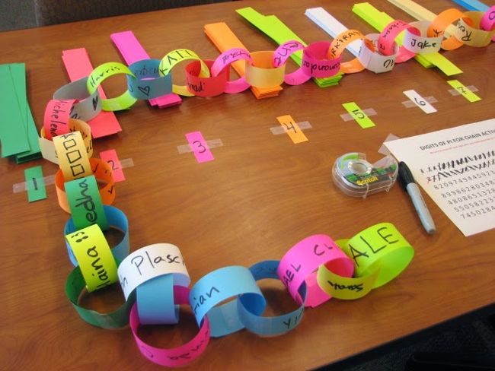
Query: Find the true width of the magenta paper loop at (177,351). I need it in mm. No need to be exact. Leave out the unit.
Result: 83
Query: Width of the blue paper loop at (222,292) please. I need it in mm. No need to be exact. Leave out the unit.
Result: 81
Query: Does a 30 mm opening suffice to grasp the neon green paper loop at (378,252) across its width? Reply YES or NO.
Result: NO
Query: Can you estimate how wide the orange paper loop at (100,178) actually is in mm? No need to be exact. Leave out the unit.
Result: 79
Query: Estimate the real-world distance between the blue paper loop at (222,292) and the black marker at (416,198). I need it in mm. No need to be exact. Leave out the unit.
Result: 325
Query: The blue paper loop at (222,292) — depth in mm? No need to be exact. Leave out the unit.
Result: 782
